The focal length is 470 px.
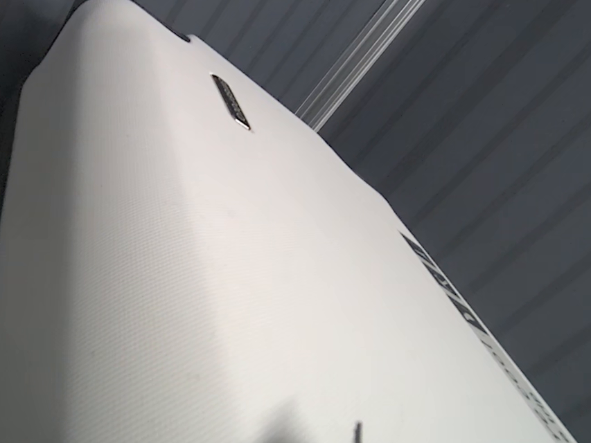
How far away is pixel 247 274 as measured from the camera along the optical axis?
13.8cm

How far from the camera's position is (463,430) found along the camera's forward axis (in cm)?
19.6

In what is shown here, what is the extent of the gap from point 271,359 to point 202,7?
46.5cm

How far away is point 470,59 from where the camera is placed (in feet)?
2.400

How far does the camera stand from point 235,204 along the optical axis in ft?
0.543

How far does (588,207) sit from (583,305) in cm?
11.3

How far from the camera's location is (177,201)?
13.4 centimetres

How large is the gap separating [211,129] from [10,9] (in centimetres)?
28.1

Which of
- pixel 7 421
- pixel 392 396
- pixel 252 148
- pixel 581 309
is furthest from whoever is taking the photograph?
pixel 581 309

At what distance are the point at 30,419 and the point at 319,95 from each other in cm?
75.5

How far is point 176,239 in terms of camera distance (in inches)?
4.84

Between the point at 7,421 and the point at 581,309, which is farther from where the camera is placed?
the point at 581,309

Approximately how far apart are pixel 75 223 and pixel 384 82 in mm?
718

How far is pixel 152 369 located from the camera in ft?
0.318

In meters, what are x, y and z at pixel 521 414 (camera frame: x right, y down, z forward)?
(0.109, 0.090, 0.270)

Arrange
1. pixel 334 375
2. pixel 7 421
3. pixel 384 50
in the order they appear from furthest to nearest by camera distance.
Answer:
1. pixel 384 50
2. pixel 334 375
3. pixel 7 421

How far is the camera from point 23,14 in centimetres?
35.7

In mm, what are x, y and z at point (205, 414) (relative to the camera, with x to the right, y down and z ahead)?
(-19, 37, 96)

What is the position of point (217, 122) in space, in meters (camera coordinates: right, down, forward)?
(-0.036, -0.043, 0.213)

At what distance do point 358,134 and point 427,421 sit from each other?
0.654 meters

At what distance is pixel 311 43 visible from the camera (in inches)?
27.33

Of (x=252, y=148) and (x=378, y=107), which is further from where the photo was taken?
(x=378, y=107)

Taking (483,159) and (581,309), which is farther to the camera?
(483,159)
